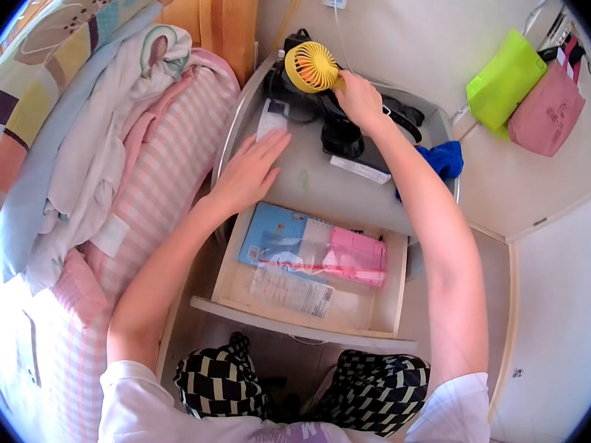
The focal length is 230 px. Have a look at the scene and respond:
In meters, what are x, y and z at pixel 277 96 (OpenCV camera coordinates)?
(-0.043, -0.297, 0.483)

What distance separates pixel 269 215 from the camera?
1.993 feet

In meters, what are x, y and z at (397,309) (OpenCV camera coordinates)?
(0.231, 0.199, 0.452)

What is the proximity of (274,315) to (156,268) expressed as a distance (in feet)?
1.114

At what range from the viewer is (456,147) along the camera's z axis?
0.401 m

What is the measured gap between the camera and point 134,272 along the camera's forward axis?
0.882 feet

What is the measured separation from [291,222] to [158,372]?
49.9 cm

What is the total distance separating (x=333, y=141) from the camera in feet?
1.257

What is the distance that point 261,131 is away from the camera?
1.292 ft

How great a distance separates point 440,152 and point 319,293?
1.449 feet

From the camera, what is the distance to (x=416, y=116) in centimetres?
52.5

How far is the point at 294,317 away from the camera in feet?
1.711

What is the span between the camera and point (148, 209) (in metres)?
0.295

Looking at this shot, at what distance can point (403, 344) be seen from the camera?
14.57 inches

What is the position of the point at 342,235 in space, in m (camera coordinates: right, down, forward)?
(0.122, 0.036, 0.580)

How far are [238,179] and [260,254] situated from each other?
0.274m
